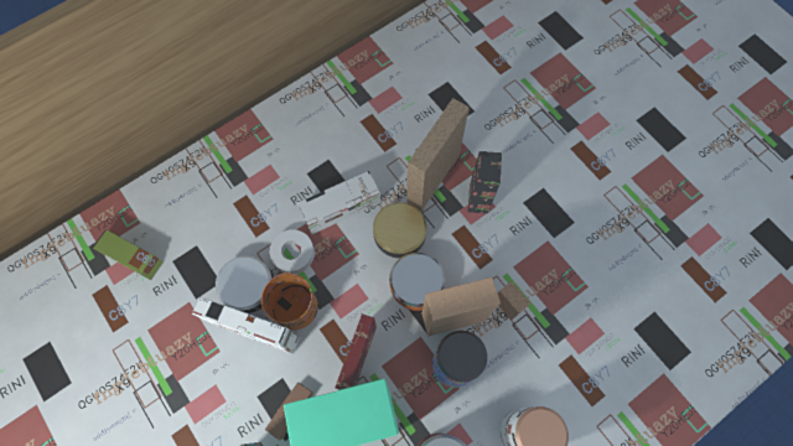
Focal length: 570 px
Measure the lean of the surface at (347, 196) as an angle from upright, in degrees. 90 deg
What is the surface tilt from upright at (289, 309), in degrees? 90 deg
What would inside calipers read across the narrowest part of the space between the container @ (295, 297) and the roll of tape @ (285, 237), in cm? 1.9 centimeters
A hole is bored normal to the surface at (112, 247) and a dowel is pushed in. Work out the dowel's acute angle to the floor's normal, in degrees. 0 deg
